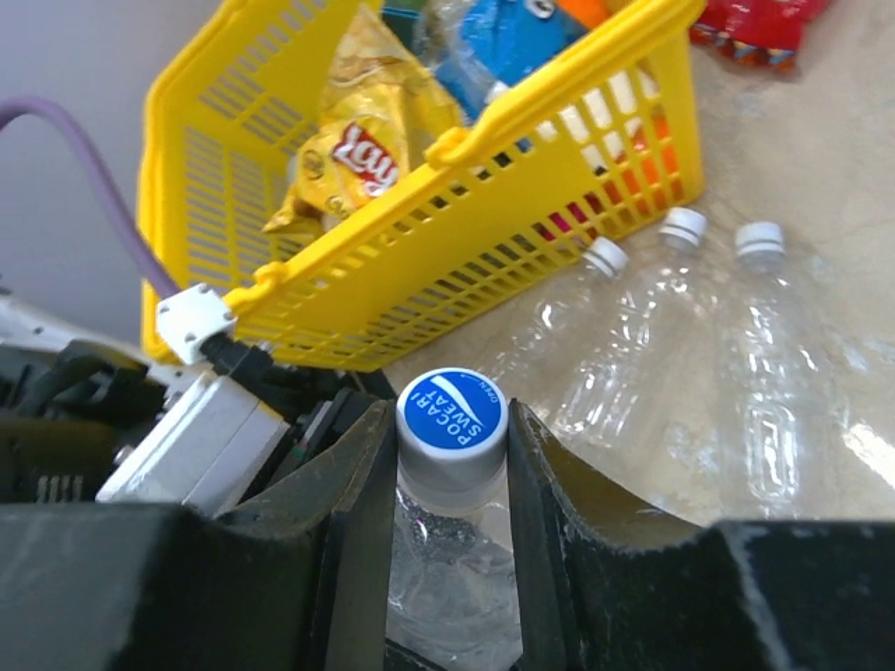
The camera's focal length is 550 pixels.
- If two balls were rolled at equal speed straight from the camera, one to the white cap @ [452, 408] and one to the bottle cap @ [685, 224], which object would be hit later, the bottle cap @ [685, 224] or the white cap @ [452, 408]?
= the bottle cap
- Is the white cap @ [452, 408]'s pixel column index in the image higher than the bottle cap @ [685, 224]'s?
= no
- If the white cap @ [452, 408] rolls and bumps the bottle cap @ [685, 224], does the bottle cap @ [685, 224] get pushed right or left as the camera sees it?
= right
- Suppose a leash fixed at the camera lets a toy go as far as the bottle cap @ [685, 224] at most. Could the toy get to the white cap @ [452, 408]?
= yes
